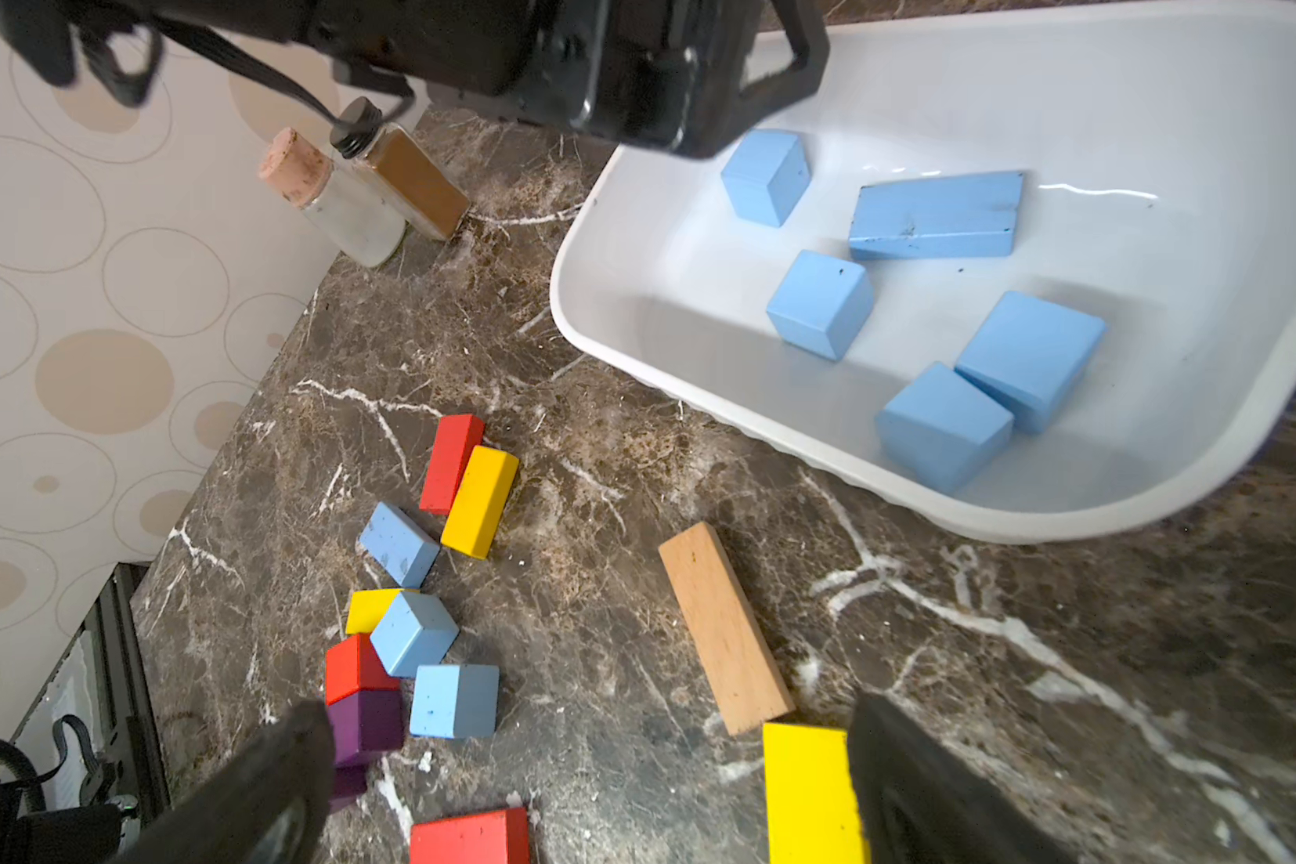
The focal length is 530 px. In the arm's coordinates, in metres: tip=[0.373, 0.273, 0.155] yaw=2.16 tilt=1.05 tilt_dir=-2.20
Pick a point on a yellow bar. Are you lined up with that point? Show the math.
Yellow bar: at (808, 806)
Spot straight below the gripper: (772, 727)
Offset right in the image ~ 0.009 m
Offset up in the image ~ -0.021 m
Image right, in the arm's axes = (cos(yaw), sin(yaw)) = (cos(2.16), sin(2.16)) = (-0.556, 0.831)
Image up, in the arm's axes = (-sin(yaw), cos(yaw)) = (-0.831, -0.556)
Move = offset right * image right + offset up * image up = 0.009 * (-0.556, 0.831) + (-0.021) * (-0.831, -0.556) = (0.012, 0.019) m
Goal = tip + move = (0.373, 0.273) + (0.012, 0.019) = (0.385, 0.292) m
Length of the move = sqrt(0.012**2 + 0.019**2) = 0.022 m
Lined up (within 0.02 m)? 0.022 >= 0.02, so no
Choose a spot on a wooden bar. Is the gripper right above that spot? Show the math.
Wooden bar: at (723, 627)
Spot straight below the gripper: (772, 727)
Offset right in the image ~ -0.015 m
Offset up in the image ~ 0.034 m
Image right, in the arm's axes = (cos(yaw), sin(yaw)) = (cos(2.16), sin(2.16)) = (-0.556, 0.831)
Image up, in the arm's axes = (-sin(yaw), cos(yaw)) = (-0.831, -0.556)
Move = offset right * image right + offset up * image up = -0.015 * (-0.556, 0.831) + 0.034 * (-0.831, -0.556) = (-0.020, -0.031) m
Goal = tip + move = (0.373, 0.273) + (-0.020, -0.031) = (0.353, 0.242) m
Length of the move = sqrt((-0.020)**2 + (-0.031)**2) = 0.037 m
Lined up (within 0.02 m)? 0.037 >= 0.02, so no
